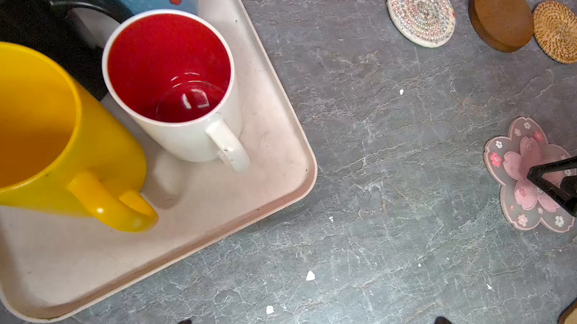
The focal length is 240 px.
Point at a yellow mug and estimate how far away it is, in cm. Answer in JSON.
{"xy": [59, 160], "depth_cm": 12.7}
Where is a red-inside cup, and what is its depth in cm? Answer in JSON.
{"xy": [168, 72], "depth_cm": 21.6}
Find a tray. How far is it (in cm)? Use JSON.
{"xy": [56, 270], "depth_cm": 19.8}
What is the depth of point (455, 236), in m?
0.288
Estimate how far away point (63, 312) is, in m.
0.191
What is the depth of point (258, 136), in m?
0.255
